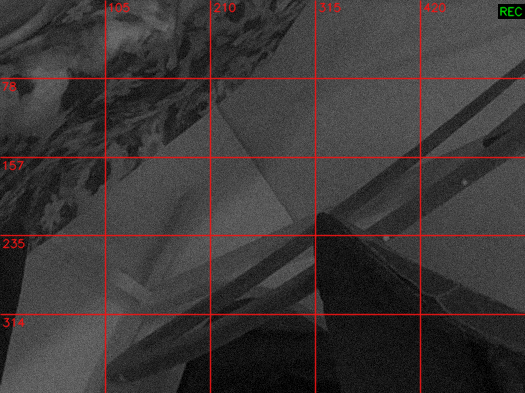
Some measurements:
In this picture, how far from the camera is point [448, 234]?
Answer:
approximately 62.9 centimetres
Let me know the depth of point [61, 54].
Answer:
approximately 22.1 centimetres
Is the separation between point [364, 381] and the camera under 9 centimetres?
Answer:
no
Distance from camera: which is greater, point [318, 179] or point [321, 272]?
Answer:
point [318, 179]
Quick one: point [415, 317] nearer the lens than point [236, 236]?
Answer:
yes
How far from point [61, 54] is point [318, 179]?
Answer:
approximately 48.6 centimetres
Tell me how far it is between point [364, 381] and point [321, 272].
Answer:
approximately 3.4 centimetres
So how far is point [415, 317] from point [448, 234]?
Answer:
approximately 55.9 centimetres
